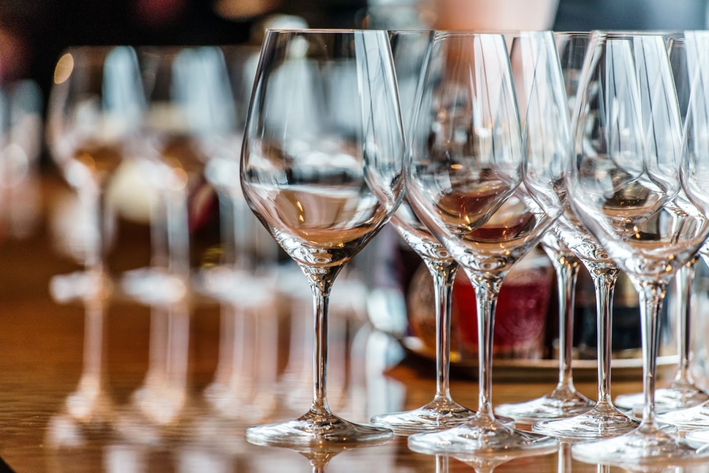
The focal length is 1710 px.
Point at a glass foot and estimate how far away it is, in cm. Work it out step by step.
Location: (315, 432)
Endpoints: (246, 433), (391, 430)
Apparent span = sqrt((391 - 246)^2 + (433 - 430)^2) = 145 px
Actual span ≈ 7.7 cm
Distance = focal length * actual span / apparent span = 1710 * 7.7 / 145 = 90.8 cm
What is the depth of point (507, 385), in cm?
106.4
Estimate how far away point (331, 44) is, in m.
0.905
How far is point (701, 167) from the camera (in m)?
0.841
